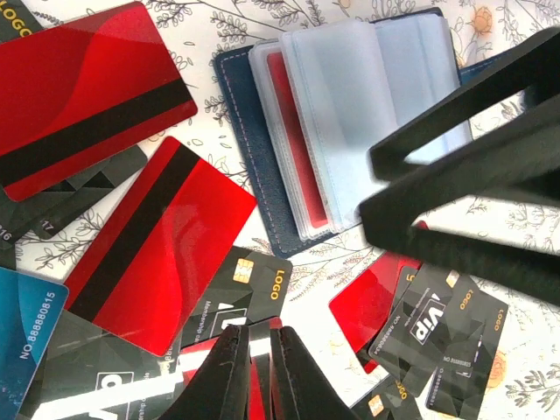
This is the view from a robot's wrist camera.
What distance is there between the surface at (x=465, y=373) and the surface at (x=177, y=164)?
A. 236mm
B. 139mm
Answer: A.
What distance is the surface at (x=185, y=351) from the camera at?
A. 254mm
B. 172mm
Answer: B.
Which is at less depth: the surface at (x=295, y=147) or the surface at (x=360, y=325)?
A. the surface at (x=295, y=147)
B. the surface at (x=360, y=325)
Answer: A.
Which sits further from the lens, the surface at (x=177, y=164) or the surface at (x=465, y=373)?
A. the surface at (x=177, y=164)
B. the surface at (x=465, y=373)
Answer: B.
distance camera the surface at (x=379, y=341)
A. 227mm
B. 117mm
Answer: A.
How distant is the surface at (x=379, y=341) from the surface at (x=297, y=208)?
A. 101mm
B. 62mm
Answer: A.
